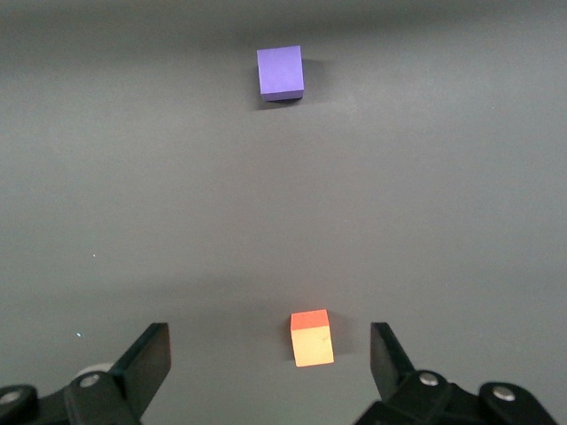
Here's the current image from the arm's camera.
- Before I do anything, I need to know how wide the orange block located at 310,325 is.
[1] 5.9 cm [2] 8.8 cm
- [1]
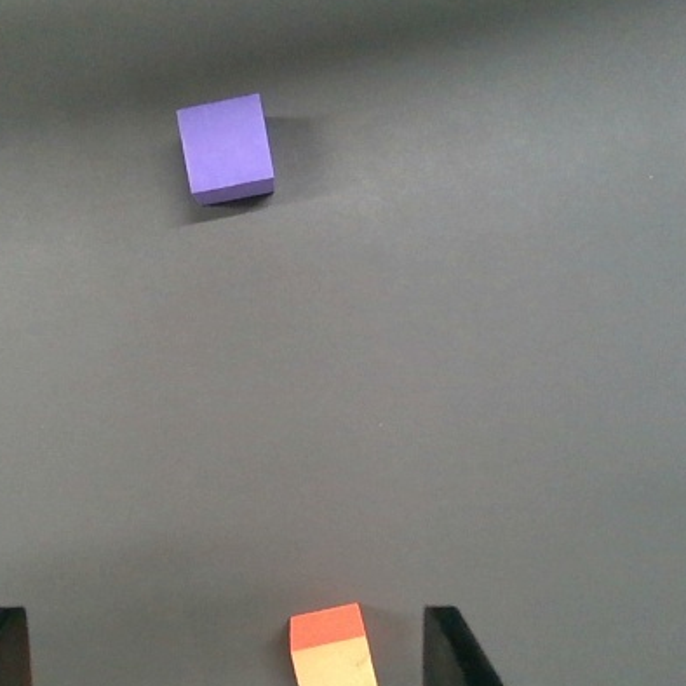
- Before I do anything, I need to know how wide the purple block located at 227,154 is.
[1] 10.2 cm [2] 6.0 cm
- [2]
